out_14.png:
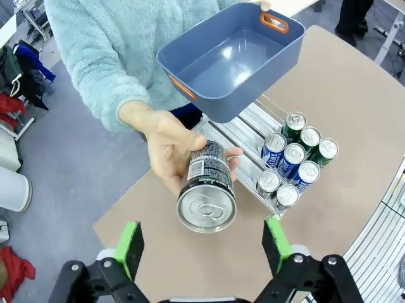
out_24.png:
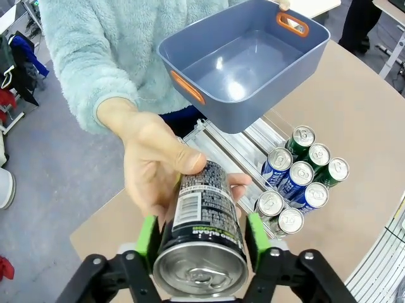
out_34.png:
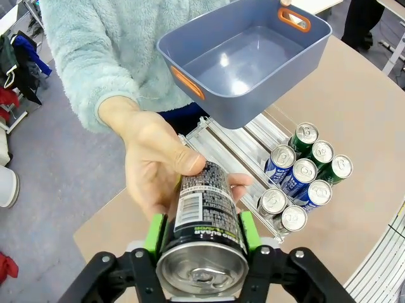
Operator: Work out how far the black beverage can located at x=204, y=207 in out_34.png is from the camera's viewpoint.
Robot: The depth is 12.1 centimeters.
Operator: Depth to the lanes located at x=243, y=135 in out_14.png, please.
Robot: Roughly 68.0 centimeters from the viewpoint.
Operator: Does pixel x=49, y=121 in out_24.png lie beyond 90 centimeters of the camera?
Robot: Yes
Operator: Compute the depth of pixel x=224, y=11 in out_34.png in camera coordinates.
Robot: 37.8 centimeters or so.
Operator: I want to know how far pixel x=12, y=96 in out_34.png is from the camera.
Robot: It's 171.0 centimeters away.
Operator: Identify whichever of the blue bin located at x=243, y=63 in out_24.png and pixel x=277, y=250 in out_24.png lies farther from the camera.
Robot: The blue bin located at x=243, y=63 in out_24.png.
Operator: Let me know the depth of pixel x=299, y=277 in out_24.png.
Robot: Depth: 9.0 centimeters.
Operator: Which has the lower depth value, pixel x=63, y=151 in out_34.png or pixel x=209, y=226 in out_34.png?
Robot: Pixel x=209, y=226 in out_34.png is closer to the camera.
